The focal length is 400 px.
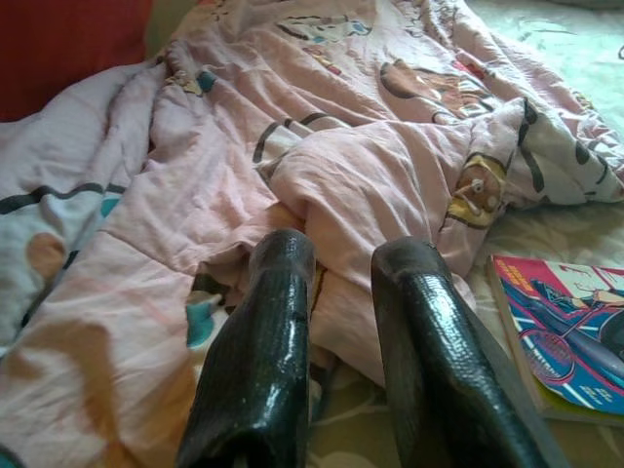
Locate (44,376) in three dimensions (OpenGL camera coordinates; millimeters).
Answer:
(-160, -82, -231)

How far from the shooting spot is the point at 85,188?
0.324m

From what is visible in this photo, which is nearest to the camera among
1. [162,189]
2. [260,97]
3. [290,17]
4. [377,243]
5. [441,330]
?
[441,330]

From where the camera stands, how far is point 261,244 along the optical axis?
98 millimetres

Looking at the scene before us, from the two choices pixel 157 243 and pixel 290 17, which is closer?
pixel 157 243

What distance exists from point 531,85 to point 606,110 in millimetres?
131

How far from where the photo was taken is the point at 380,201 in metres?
0.278

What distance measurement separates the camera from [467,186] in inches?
13.75

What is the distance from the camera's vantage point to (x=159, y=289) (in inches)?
11.48

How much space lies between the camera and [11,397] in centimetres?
22.2

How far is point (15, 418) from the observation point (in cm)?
21.7

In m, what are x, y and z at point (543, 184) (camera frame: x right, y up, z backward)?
(0.230, 0.054, -0.401)

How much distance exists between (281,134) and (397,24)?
55.6 cm

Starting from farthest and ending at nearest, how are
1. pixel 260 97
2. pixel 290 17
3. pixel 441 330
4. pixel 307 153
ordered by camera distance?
pixel 290 17, pixel 260 97, pixel 307 153, pixel 441 330

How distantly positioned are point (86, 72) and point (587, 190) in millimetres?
592

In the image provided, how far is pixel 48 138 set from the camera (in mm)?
346

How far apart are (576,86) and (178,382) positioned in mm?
841

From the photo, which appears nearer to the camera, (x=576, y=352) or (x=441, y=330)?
(x=441, y=330)

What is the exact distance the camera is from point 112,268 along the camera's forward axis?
284 millimetres

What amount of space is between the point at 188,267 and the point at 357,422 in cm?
17.2

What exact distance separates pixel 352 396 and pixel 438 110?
404 mm

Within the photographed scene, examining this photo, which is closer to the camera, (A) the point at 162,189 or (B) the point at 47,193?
(B) the point at 47,193

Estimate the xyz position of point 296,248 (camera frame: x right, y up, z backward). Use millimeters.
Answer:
(-5, -3, -93)
